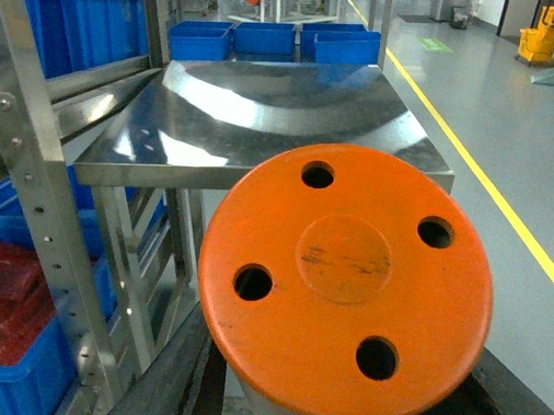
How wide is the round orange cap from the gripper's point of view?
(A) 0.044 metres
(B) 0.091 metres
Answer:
(A) 0.044 metres
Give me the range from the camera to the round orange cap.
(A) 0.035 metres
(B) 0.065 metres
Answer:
(B) 0.065 metres
